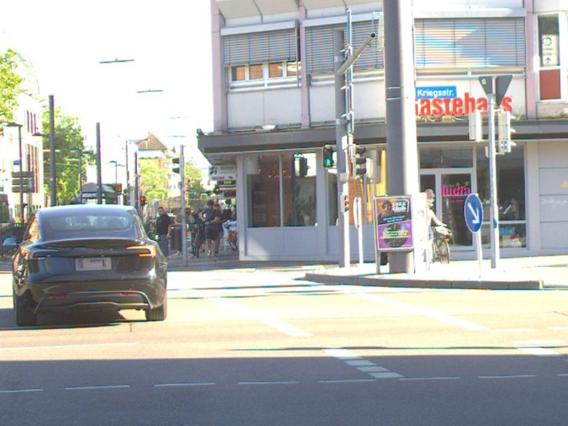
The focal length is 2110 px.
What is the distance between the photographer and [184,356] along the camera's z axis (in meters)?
20.6

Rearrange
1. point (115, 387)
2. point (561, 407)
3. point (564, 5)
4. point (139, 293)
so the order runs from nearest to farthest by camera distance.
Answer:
1. point (561, 407)
2. point (115, 387)
3. point (139, 293)
4. point (564, 5)

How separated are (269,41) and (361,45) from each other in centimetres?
654

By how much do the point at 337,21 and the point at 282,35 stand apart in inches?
88.1

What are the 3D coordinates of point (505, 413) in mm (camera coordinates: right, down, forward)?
(1541, 1391, 14680)

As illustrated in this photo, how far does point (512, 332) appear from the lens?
75.2ft

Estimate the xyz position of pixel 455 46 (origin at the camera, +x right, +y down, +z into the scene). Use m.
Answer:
(4.70, -4.54, 57.84)

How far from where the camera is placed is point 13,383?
17.7 m

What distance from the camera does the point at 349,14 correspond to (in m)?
59.1

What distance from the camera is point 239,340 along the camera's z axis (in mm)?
22225

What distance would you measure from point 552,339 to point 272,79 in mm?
44321

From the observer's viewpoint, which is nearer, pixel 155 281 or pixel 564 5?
pixel 155 281

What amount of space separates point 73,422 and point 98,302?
10.4m

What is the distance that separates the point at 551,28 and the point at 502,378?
41.5 meters

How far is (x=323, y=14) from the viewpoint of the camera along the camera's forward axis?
5977cm

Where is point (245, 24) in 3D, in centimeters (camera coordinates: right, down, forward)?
(-114, -546, 6191)

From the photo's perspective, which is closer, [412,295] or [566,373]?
[566,373]

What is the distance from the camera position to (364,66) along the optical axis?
53.9m

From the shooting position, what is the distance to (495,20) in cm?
5790

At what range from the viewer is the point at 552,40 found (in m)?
58.2

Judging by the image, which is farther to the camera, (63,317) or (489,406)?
(63,317)

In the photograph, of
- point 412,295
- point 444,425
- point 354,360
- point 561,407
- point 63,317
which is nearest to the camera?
point 444,425

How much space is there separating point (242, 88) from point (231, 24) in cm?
188
